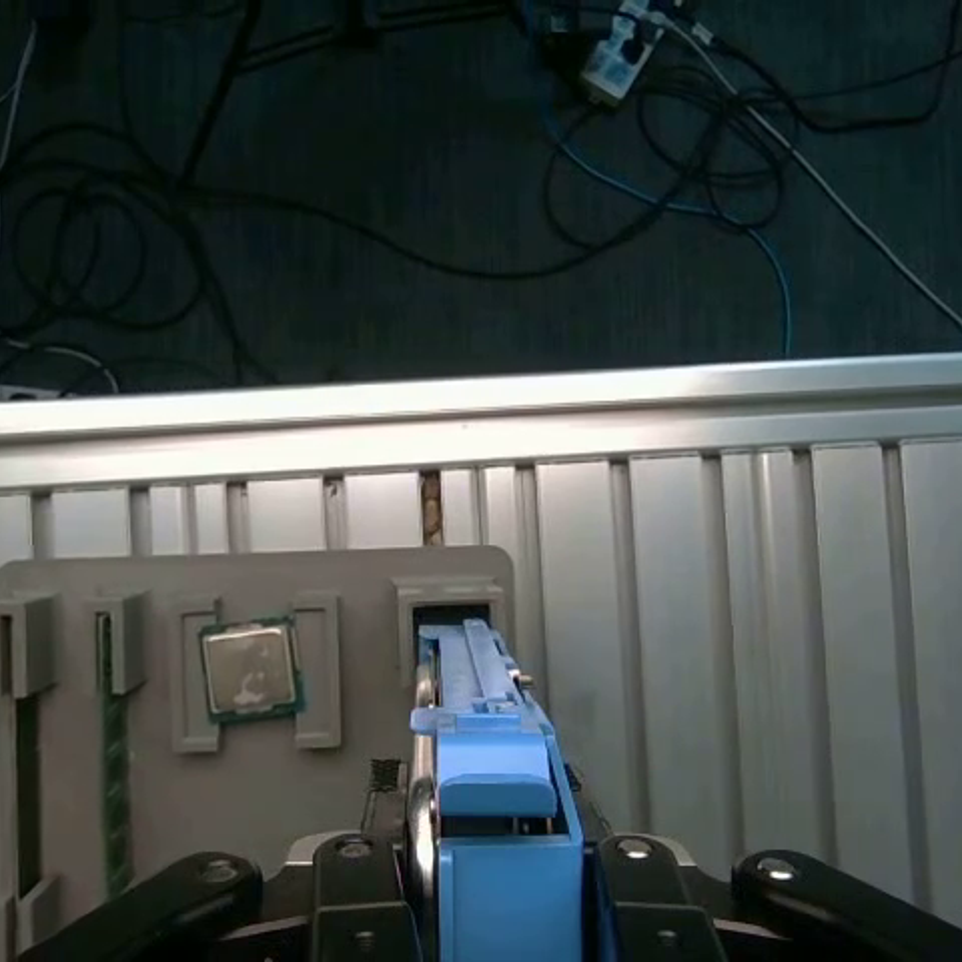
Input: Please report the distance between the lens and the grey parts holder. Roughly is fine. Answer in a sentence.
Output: The camera sees the grey parts holder at a depth of 314 millimetres.
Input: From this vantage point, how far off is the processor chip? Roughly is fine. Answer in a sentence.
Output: Relative to the camera, the processor chip sits at a depth of 304 millimetres.
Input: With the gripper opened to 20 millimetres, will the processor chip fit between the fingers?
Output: No.
